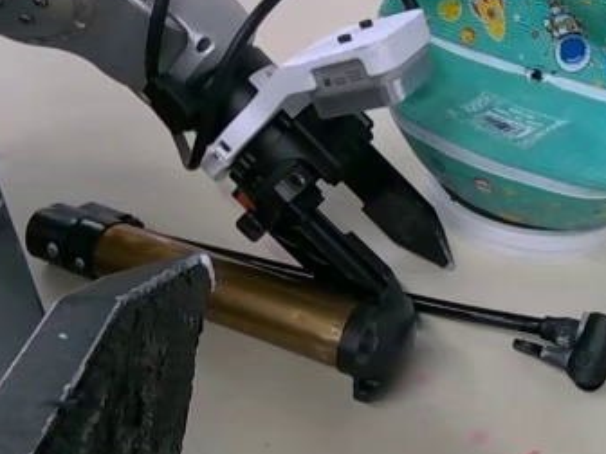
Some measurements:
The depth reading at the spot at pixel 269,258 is thirty-four centimetres.
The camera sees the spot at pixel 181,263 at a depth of ten centimetres.
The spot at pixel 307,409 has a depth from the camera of twenty-seven centimetres.
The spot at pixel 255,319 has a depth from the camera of thirty centimetres.
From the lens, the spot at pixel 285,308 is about twenty-nine centimetres away.
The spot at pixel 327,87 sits twenty-eight centimetres from the camera.
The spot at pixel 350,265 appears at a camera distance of twenty-nine centimetres.
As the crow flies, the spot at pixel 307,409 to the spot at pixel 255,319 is five centimetres.
